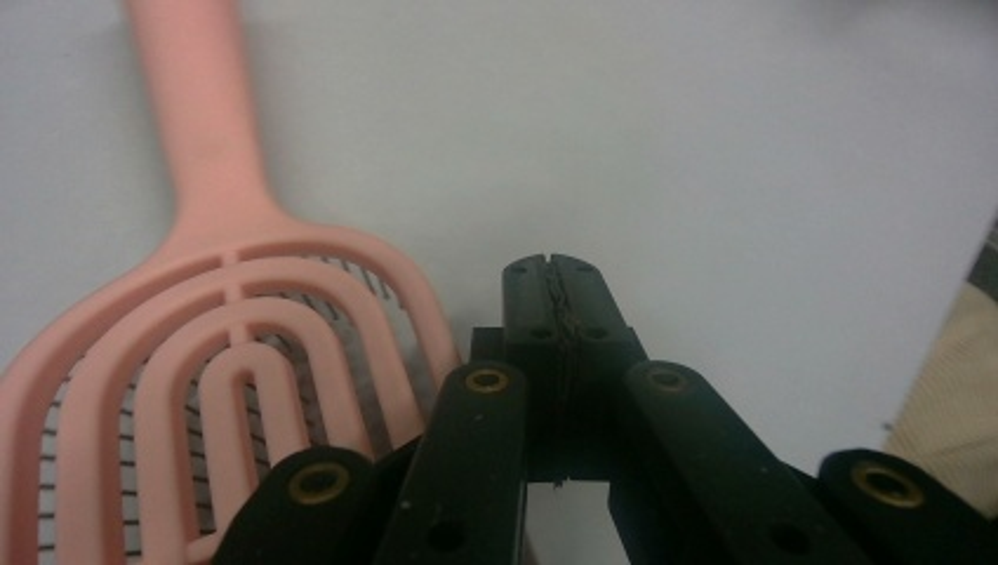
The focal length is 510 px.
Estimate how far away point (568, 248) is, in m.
0.15
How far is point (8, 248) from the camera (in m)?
0.13
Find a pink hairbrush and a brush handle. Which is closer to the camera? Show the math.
Pink hairbrush: pixel (184, 359), depth ~ 7.6 cm
Brush handle: pixel (189, 31), depth ~ 12.3 cm
Comparison: 7.6 < 12.3
Closer to the camera: pink hairbrush
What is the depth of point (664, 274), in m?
0.15
